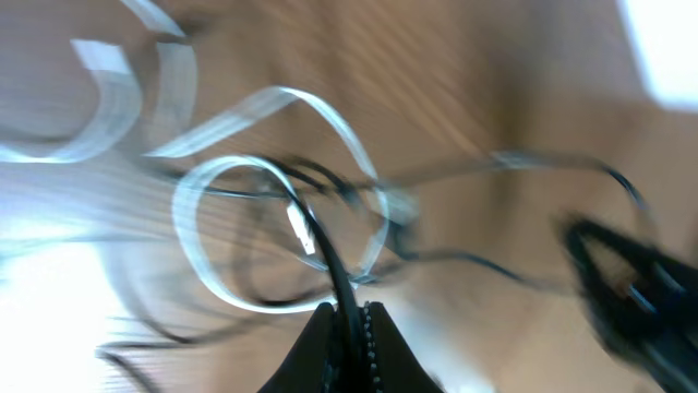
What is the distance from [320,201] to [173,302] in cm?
15.8

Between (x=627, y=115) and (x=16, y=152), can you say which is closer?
(x=16, y=152)

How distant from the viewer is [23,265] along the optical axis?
0.23 meters

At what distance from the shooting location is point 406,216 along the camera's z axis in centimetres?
44.3

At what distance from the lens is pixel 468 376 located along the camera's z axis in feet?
2.51

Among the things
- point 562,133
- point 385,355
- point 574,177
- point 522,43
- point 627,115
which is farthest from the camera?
point 627,115

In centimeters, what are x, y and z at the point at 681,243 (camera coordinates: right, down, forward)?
(69.4, 9.8, 73.8)

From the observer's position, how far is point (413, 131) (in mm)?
396

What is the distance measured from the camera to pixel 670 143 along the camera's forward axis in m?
0.79

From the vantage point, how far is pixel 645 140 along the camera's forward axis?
0.82 metres

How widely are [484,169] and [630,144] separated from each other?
0.59 m

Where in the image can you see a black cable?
(333,265)

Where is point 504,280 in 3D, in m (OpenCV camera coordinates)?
(0.299, 0.162, 0.690)

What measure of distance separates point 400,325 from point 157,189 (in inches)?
15.66

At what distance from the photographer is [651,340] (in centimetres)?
20.6

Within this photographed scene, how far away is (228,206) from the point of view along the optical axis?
29.9 centimetres

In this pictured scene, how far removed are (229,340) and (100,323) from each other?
11.6 cm

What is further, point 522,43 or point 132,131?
point 522,43
